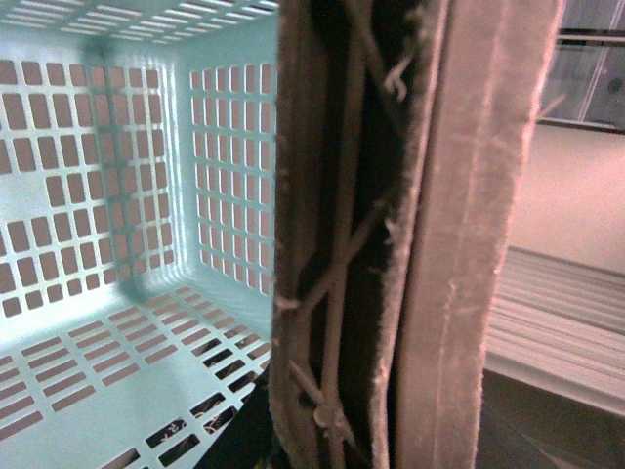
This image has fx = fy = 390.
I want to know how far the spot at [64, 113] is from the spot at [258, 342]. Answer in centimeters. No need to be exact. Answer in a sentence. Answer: A straight line from the spot at [64, 113] to the spot at [258, 342] would be 21 centimeters long.
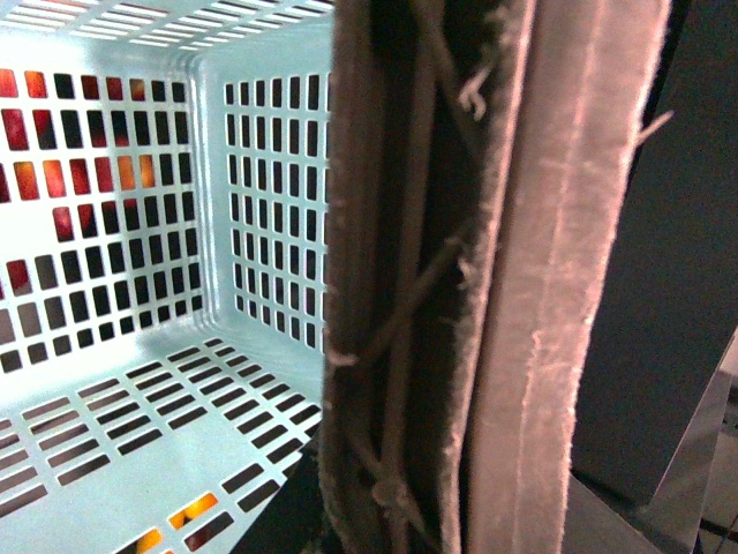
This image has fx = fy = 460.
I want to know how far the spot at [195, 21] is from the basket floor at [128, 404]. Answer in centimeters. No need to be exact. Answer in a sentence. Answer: A straight line from the spot at [195, 21] to the basket floor at [128, 404] would be 23 centimeters long.
